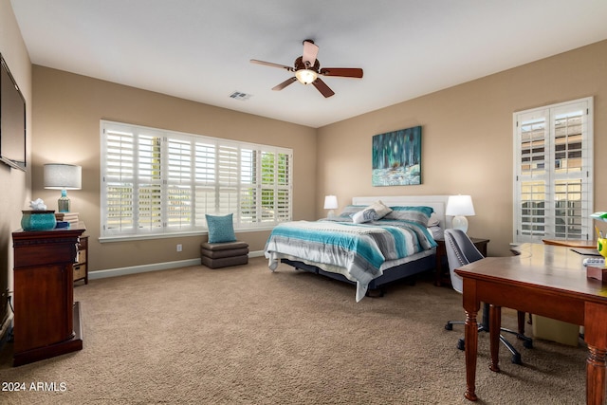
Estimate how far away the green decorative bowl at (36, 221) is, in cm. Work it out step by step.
Opposite edges: (20, 220), (56, 220)
True span ≈ 26.6 cm
Span in pixels = 56 − 20 = 36 px
Focal length ≈ 290 px
Depth = focal length × true span / span in pixels = 290 × 26.6 / 36 = 214.3 cm
